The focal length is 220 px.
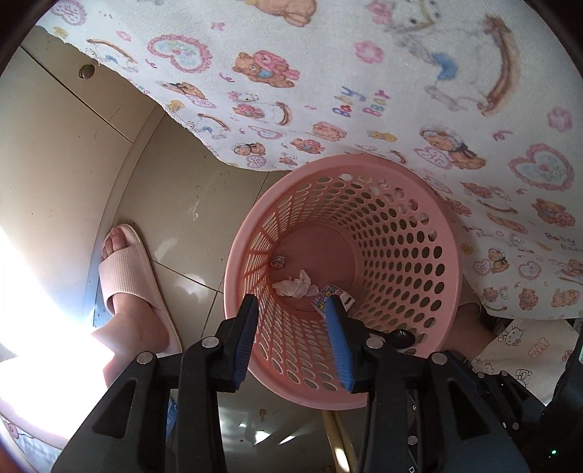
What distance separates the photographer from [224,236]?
1.217ft

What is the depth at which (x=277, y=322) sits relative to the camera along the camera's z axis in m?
0.289

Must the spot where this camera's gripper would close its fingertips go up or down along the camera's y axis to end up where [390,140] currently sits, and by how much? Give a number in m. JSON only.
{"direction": "up", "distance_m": 0.097}

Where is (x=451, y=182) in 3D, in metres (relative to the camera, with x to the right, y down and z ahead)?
(0.118, -0.044, 0.129)

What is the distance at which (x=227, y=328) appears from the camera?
0.089 m

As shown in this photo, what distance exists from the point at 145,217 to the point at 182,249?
0.313ft

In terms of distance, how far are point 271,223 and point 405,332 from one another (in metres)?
0.206

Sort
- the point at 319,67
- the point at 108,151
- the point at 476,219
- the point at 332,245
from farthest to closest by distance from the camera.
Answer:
the point at 332,245 > the point at 108,151 > the point at 476,219 > the point at 319,67

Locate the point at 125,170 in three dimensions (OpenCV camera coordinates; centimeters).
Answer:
(-29.9, -13.1, 31.2)

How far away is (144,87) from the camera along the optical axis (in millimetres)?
108

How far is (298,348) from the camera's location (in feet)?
0.858

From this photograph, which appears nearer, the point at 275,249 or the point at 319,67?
the point at 319,67

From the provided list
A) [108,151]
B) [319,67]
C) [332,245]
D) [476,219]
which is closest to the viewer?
[319,67]

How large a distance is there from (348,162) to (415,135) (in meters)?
0.084

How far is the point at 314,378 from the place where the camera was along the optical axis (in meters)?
0.206

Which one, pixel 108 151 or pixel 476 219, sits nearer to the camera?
pixel 476 219

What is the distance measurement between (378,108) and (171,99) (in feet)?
0.494

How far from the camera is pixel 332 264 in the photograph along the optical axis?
39.4 cm

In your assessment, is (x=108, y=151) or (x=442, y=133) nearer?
(x=442, y=133)

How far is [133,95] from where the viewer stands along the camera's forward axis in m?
0.223

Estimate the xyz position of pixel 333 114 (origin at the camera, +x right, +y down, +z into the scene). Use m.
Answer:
(0.024, -0.071, 0.108)

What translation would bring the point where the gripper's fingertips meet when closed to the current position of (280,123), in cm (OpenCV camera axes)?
(-0.7, -12.3, 1.9)

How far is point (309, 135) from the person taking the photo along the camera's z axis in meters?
0.163

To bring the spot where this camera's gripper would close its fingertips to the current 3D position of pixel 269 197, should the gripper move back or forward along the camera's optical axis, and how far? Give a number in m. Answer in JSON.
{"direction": "forward", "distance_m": 0.034}

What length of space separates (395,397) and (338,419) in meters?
0.417

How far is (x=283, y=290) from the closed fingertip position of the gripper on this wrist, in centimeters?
24.2
